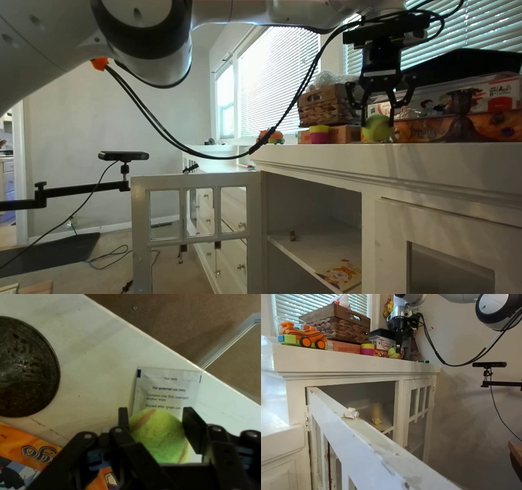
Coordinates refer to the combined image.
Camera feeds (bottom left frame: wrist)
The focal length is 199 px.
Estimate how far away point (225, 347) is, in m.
1.143
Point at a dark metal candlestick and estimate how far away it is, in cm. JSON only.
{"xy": [7, 367], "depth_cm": 15.9}
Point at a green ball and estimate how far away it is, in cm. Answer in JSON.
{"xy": [158, 435], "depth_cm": 15.1}
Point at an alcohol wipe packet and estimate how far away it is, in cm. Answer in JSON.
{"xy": [166, 387], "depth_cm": 19.5}
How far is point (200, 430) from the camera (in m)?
0.132
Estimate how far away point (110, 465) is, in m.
0.123
